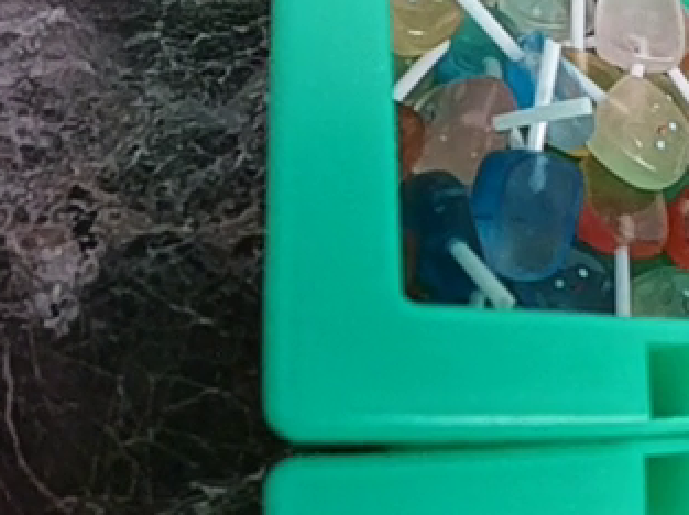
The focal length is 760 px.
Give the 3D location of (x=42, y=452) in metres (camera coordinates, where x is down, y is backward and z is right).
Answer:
(0.031, -0.115, -0.050)

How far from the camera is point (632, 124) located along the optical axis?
14.3 centimetres

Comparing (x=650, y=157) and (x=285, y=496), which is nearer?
(x=285, y=496)

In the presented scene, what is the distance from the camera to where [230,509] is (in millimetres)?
125

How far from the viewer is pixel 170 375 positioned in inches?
5.01

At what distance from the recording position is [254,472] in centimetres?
12.9

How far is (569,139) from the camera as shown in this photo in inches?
5.54

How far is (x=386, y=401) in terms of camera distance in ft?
0.179

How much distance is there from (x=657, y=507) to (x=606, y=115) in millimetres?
97

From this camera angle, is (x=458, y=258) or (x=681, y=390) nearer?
(x=681, y=390)

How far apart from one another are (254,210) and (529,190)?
5.1 centimetres

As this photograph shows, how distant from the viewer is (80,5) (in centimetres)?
13.7

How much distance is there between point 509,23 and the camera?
0.148 metres

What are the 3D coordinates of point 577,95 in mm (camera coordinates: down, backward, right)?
(-32, -142, 46)

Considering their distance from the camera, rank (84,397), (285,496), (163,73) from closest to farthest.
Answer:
(285,496) → (84,397) → (163,73)

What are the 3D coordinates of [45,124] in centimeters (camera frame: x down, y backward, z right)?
(-2.5, -12.9, -5.4)

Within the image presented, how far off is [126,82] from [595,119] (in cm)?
9.0

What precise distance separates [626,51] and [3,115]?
0.407 ft

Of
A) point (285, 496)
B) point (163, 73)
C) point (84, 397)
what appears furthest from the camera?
point (163, 73)

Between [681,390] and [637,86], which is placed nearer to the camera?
[681,390]

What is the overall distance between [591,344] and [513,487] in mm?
13

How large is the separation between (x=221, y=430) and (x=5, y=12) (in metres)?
0.089

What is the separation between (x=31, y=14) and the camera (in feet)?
0.436
